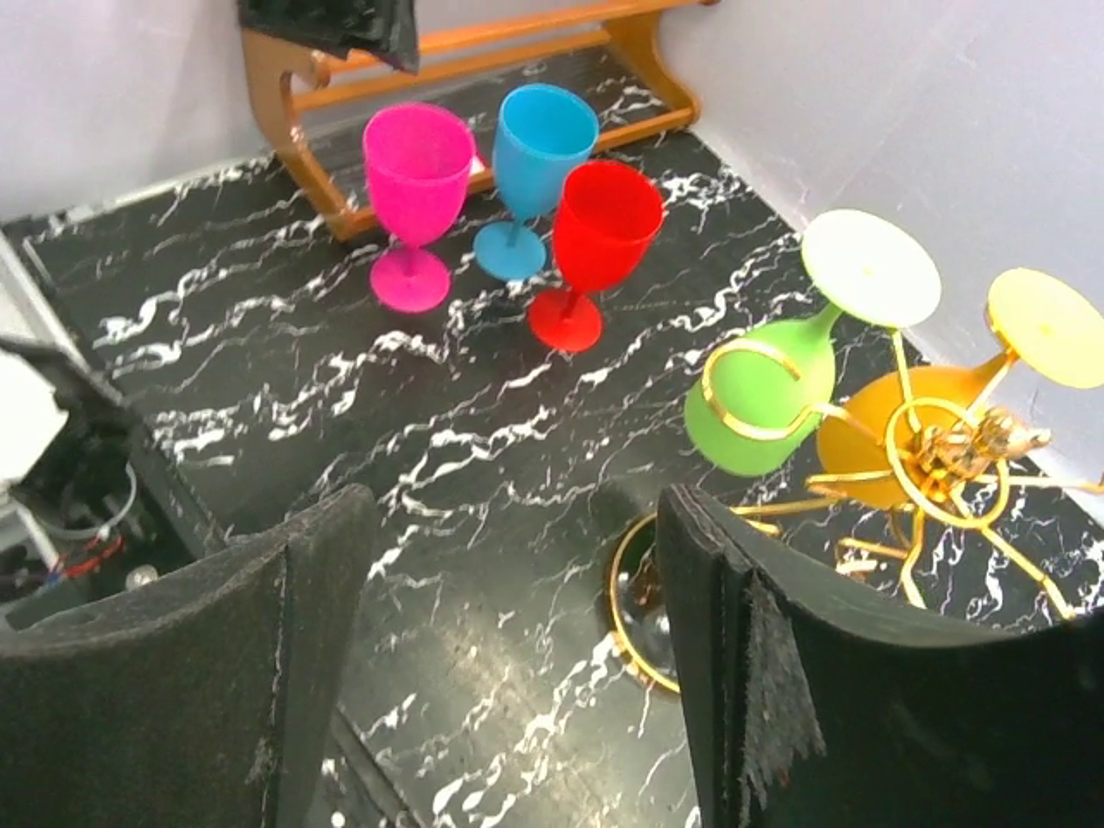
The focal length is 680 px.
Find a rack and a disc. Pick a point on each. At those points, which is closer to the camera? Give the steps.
Rack: pixel (623, 26), depth ≈ 86.4 cm
Disc: pixel (865, 263), depth ≈ 34.5 cm
Compare the depths: 34.5 < 86.4
Closer to the camera: disc
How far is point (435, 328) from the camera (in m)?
0.630
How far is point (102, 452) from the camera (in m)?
0.405
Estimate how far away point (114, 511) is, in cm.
48.1
